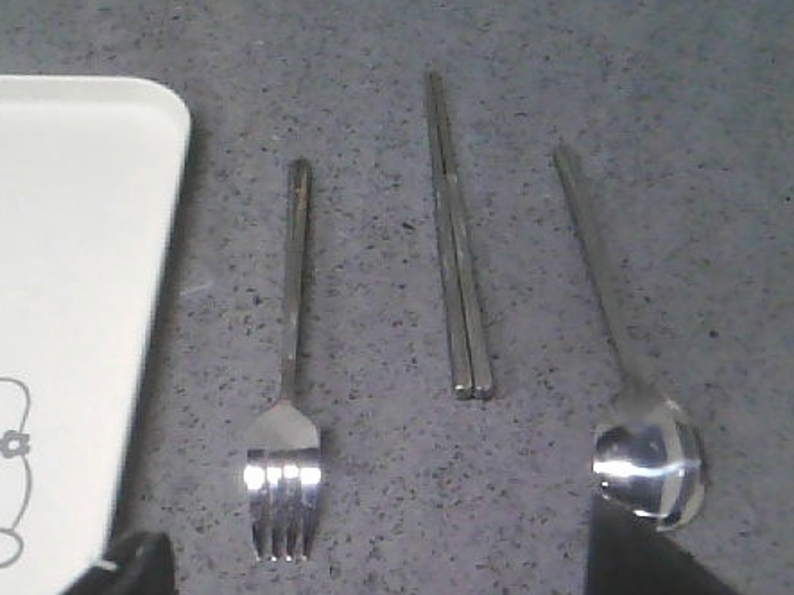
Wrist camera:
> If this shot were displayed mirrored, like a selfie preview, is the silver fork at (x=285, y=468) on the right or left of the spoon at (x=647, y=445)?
Right.
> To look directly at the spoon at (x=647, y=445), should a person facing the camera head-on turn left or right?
Left.
